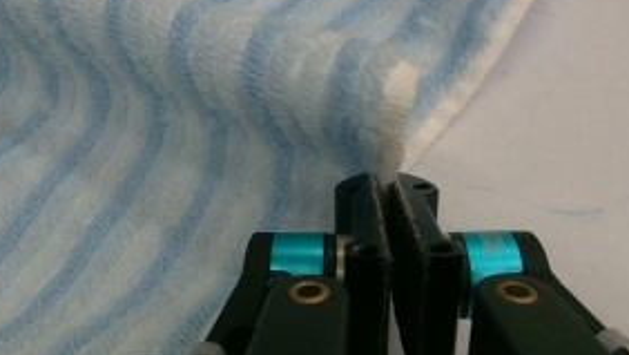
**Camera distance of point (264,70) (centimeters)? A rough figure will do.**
10cm

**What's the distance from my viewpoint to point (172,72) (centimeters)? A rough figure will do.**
10cm

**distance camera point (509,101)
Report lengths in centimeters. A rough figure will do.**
14cm

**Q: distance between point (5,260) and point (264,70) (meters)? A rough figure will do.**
0.08m

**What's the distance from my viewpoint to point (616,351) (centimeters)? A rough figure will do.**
6cm

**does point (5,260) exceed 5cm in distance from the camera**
yes

